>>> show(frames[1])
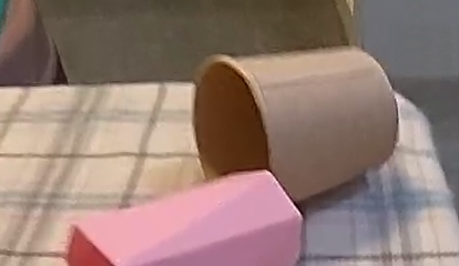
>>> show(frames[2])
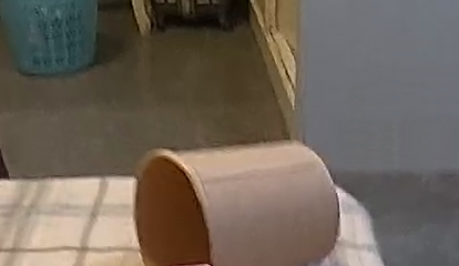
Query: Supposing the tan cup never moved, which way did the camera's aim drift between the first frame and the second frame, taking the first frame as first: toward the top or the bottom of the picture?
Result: the top
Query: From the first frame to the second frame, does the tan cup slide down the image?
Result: yes
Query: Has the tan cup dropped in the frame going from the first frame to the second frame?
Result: yes
